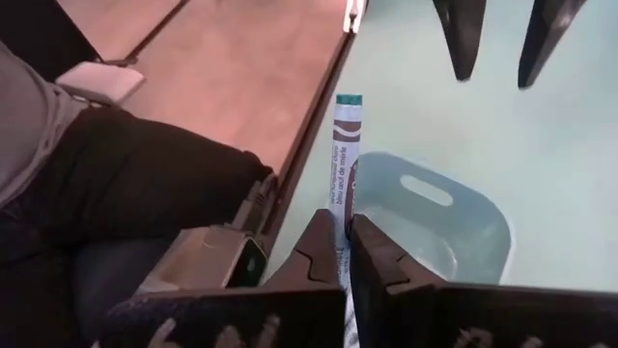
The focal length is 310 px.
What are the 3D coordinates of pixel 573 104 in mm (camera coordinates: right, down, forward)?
(236, -64, 276)

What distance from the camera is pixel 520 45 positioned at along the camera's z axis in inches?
13.13

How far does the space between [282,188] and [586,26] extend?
37.8cm

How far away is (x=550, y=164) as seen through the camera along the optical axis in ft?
0.80

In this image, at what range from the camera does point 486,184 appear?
23.9 cm

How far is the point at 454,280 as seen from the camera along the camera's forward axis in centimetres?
19.9

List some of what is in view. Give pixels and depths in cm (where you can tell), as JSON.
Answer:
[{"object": "blue-green crayon", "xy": [345, 145], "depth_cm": 9.4}, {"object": "clear tray", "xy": [435, 217]}]

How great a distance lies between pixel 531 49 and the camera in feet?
0.56

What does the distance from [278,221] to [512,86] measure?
0.26m

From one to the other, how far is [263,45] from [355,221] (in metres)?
1.55

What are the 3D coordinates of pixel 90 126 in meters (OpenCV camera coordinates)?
(-0.247, -0.056, 0.348)

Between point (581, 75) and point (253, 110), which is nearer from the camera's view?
point (581, 75)

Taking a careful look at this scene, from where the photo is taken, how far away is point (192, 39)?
159.3 centimetres

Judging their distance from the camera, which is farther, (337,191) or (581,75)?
(581,75)

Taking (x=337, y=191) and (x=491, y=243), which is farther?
(x=491, y=243)

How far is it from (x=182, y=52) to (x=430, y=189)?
1628 mm

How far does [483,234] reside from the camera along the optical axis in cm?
18.9

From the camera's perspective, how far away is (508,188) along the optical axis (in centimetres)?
23.6
